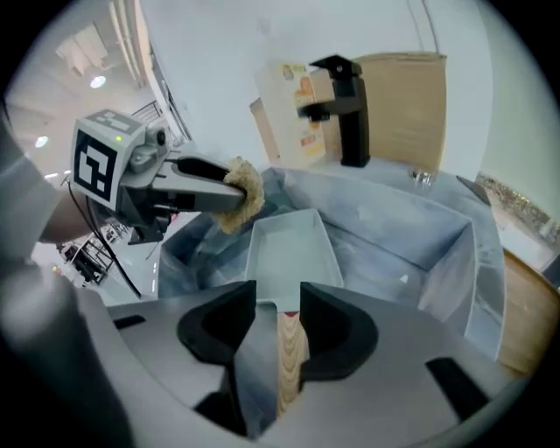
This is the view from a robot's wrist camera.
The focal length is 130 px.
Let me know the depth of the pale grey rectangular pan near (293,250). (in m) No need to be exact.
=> 0.29
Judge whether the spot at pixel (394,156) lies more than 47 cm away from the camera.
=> No.
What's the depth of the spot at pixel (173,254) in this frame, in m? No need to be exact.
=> 0.26
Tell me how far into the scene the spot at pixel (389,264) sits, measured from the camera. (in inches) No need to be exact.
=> 8
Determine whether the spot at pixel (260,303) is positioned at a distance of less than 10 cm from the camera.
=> No.
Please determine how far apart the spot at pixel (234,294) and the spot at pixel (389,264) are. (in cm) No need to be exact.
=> 26
